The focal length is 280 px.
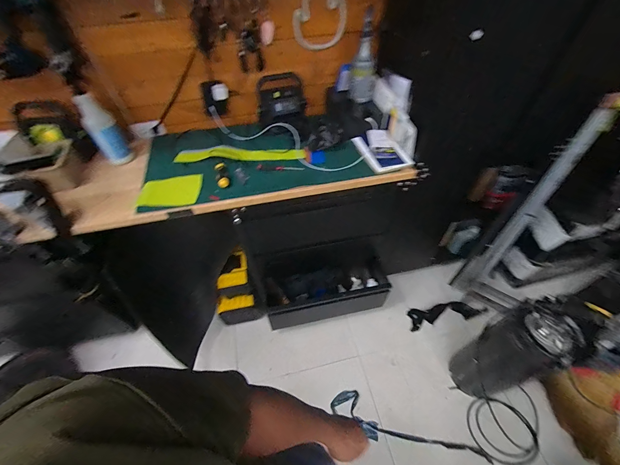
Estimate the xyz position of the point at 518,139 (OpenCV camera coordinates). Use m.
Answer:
(0.856, -0.383, 1.135)

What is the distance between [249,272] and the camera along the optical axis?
141.4 cm

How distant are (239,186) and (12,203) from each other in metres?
0.63

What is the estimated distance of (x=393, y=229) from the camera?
53.67 inches

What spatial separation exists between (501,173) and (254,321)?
4.654 feet

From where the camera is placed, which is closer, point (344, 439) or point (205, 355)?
point (344, 439)

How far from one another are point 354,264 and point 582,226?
3.314 feet

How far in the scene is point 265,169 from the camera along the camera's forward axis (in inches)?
39.83

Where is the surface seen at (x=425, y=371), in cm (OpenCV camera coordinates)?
(56.5, 68.1, 134.9)

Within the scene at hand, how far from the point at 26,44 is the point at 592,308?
1927 millimetres

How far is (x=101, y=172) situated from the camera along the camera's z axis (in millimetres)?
1019

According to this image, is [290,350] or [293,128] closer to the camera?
[293,128]

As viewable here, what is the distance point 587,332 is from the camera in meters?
0.87

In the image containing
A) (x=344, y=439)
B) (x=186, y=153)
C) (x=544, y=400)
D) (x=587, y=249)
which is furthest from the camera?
(x=587, y=249)

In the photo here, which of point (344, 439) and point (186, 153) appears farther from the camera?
point (186, 153)

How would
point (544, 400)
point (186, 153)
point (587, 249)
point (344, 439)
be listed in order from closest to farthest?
point (344, 439)
point (186, 153)
point (544, 400)
point (587, 249)

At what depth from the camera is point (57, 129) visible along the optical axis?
1.04m

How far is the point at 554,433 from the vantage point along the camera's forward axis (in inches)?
44.63

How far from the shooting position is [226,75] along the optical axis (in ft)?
3.45

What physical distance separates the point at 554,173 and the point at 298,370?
4.494 feet

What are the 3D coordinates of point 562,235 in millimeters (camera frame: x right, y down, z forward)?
(1148, 12, 1255)

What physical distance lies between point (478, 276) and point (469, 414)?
0.63 m

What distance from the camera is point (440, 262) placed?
5.490 feet
